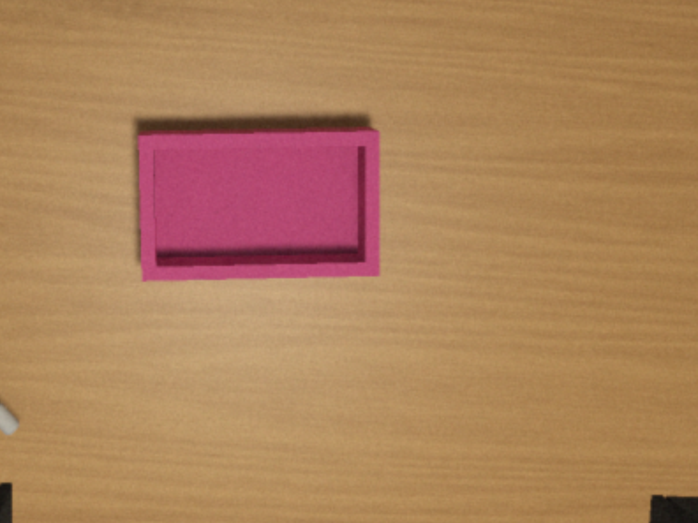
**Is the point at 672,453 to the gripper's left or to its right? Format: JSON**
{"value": "right"}

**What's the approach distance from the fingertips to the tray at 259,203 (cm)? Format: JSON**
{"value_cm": 31.9}

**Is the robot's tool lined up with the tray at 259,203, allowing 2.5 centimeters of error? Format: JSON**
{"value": true}

